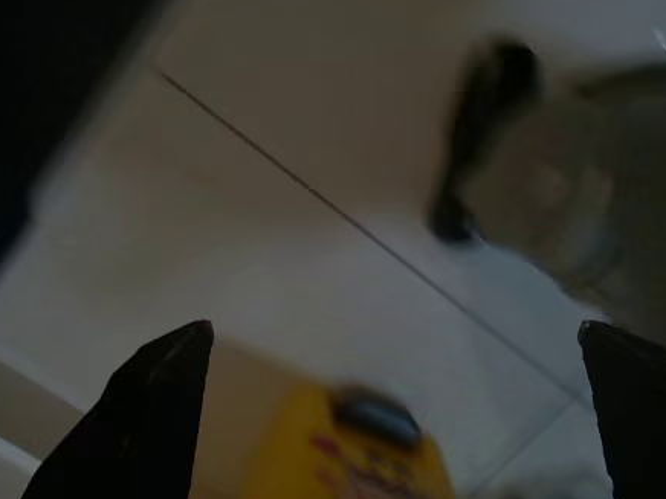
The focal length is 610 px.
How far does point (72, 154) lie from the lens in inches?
23.03

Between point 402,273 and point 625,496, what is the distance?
1.753ft

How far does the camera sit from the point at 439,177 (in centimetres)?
59.8

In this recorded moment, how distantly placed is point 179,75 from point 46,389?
360mm

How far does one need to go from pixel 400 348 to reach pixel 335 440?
0.419ft

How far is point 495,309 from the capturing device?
2.087ft

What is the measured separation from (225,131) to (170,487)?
0.525m

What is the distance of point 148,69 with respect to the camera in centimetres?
56.8

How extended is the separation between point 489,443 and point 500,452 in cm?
2.0

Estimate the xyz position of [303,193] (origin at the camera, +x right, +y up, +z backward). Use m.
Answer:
(-0.028, 0.055, -0.602)

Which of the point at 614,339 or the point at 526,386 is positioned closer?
the point at 614,339

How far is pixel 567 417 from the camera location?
2.209 ft

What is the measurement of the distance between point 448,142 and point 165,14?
0.926 ft

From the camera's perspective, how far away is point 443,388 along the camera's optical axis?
2.170 feet

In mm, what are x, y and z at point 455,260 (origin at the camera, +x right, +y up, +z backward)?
(128, -12, -621)

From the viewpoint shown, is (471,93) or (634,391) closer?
(634,391)

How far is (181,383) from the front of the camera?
0.312ft

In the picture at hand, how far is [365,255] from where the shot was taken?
61.9 cm

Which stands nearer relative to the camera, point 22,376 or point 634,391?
point 634,391

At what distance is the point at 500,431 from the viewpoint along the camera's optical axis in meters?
0.681

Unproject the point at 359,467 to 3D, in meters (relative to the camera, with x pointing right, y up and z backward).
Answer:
(0.025, -0.203, -0.548)
